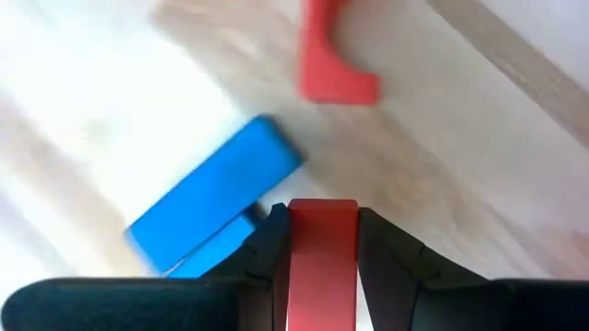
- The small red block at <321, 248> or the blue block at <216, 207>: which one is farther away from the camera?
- Measured from the camera, the farther of the small red block at <321, 248> and the blue block at <216, 207> is the blue block.
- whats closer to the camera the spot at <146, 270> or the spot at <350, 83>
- Looking at the spot at <146, 270> and the spot at <350, 83>, the camera sits closer to the spot at <350, 83>.
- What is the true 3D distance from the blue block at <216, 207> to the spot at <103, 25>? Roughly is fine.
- distance from the blue block at <216, 207> to the spot at <103, 25> is roughly 11 centimeters
